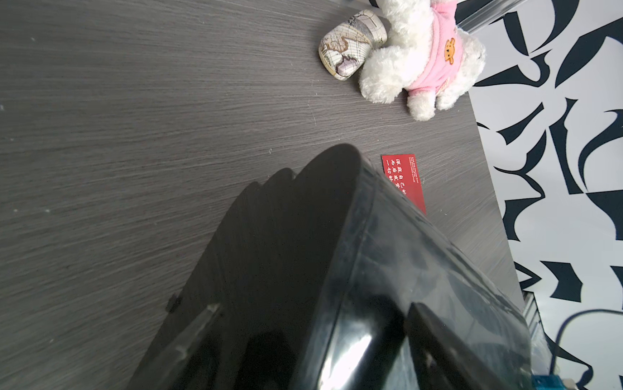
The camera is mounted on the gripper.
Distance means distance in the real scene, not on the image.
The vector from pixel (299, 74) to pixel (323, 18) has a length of 11.7 centimeters.
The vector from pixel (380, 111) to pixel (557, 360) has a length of 87.0 centimeters.
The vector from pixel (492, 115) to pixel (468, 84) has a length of 29.4 centimeters.
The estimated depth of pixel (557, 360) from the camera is 70.7 centimeters.
